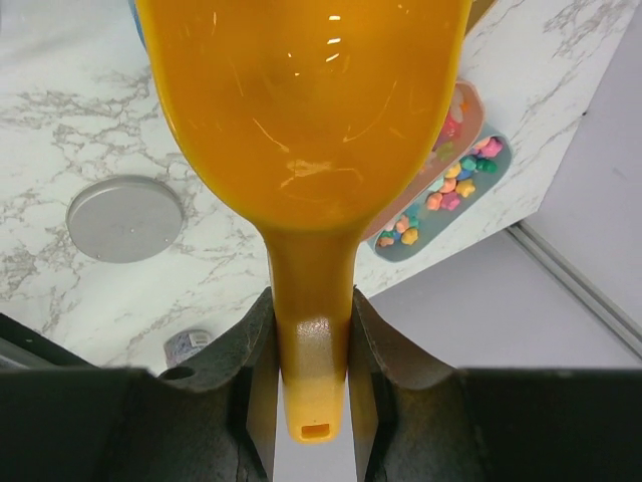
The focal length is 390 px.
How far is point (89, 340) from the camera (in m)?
0.411
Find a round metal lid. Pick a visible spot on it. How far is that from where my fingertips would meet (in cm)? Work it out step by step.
Where the fingertips would meet: pixel (314, 297), depth ~ 14.9 cm
Round metal lid: pixel (125, 219), depth ~ 31.1 cm
Ahead = object depth - fingertip depth = 31.1 - 14.9 = 16.2 cm
Right of the fingertips ~ -15.2 cm
Down from the fingertips ~ -3.9 cm
Straight-line distance = sqrt(ahead**2 + right**2 + down**2) = sqrt(16.2**2 + (-15.2)**2 + (-3.9)**2) = 22.6 cm
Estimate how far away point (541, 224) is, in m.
0.704
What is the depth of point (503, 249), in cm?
73.5
